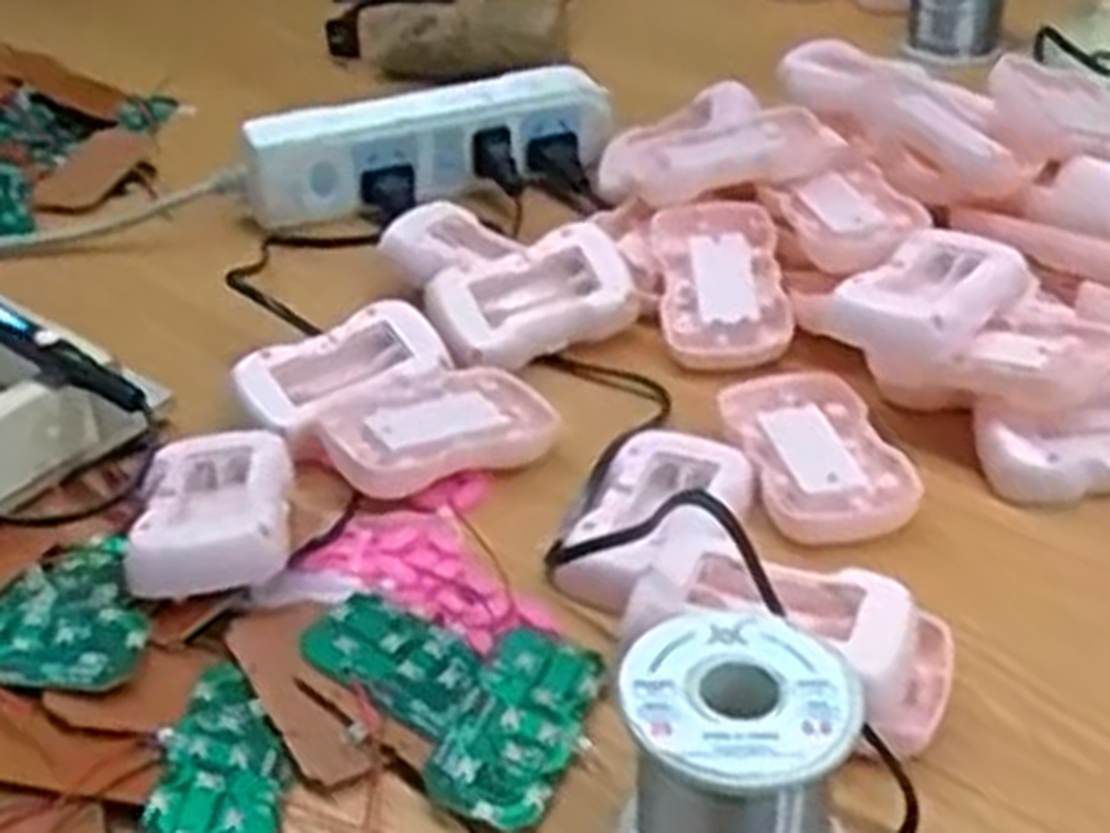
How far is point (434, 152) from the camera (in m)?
0.77
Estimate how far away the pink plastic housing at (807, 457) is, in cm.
56.9
